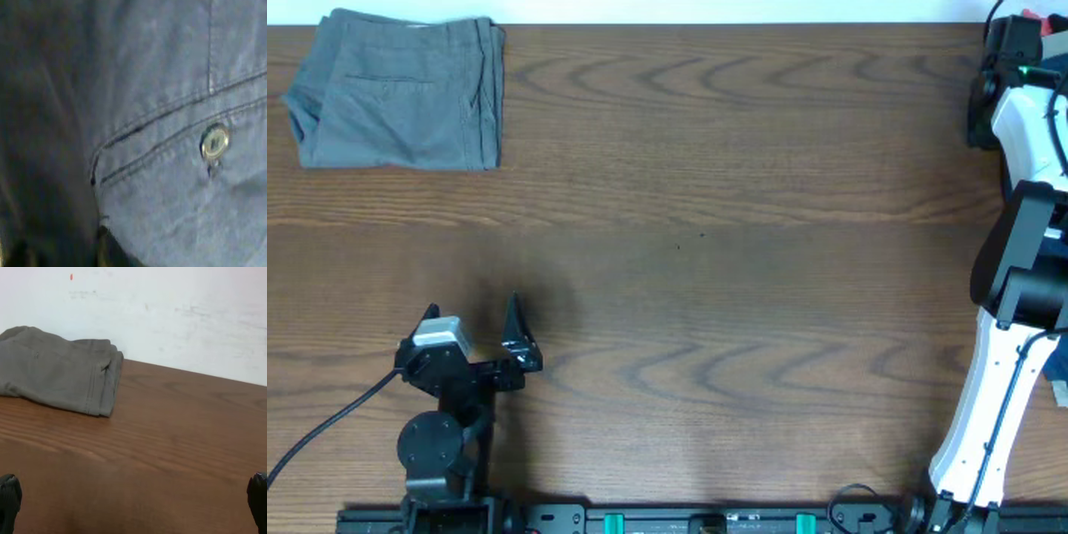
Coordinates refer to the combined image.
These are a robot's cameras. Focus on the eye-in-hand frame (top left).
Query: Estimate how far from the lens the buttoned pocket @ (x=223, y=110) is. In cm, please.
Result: 14.8 centimeters
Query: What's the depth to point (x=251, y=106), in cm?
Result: 15.8 centimeters
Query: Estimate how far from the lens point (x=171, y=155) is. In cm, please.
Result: 13.2 centimeters
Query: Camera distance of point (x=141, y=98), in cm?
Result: 12.6 centimeters
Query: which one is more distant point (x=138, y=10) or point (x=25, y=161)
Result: point (x=138, y=10)
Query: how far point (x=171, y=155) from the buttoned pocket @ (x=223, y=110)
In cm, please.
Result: 3.4 centimeters
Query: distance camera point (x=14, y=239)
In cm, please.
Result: 9.6 centimeters
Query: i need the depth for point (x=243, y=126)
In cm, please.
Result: 15.5 centimeters
